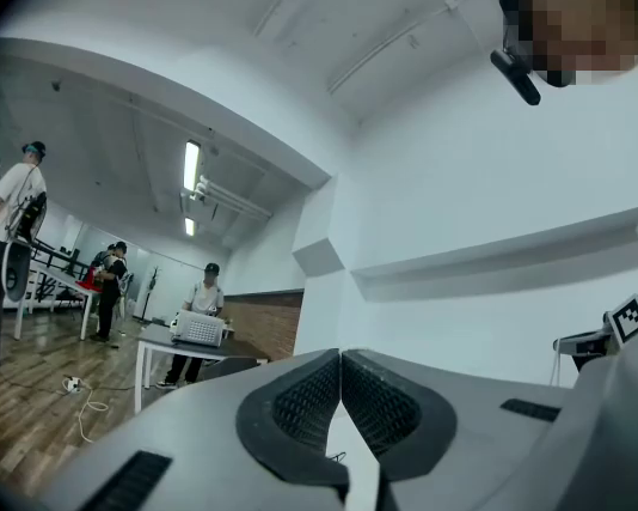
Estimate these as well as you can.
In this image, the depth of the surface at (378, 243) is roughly 94.3 centimeters.
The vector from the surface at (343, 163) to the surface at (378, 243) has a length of 86.4 centimeters.
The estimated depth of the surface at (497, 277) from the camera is 53.0 centimeters.
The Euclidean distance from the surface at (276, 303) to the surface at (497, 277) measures 218.1 centimeters.
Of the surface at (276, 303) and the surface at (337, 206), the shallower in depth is the surface at (337, 206).
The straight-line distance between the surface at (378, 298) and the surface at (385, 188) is 68.5 centimeters.
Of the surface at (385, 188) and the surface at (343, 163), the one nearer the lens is the surface at (385, 188).
